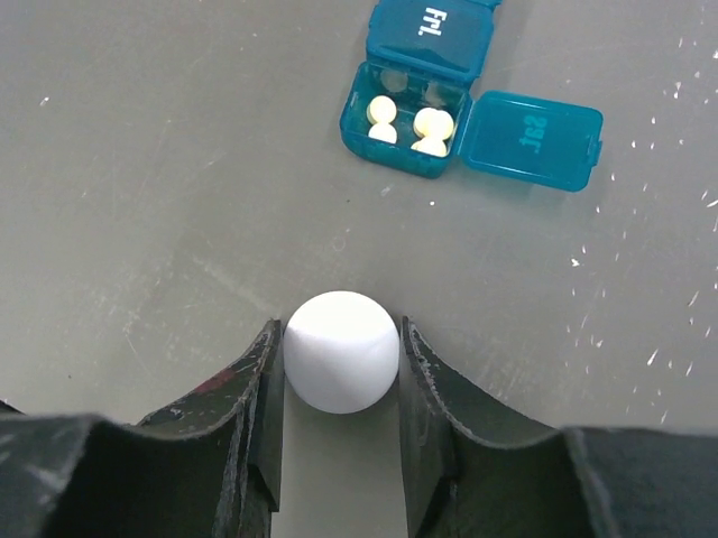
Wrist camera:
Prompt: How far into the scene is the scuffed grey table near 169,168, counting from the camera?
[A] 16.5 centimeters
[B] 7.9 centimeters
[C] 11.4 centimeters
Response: [A] 16.5 centimeters

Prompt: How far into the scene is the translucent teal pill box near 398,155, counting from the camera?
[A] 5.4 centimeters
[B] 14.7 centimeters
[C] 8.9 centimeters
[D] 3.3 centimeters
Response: [B] 14.7 centimeters

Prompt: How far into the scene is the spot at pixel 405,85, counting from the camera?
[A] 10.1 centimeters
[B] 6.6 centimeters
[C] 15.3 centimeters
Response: [C] 15.3 centimeters

